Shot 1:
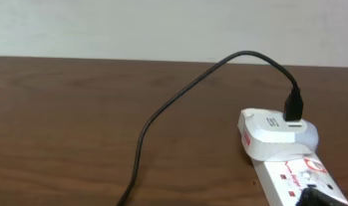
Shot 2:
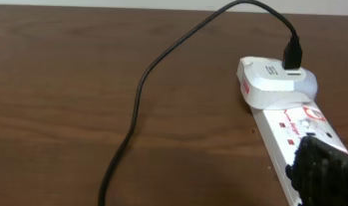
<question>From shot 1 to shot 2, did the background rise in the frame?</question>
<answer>yes</answer>
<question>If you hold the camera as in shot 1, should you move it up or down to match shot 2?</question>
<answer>down</answer>
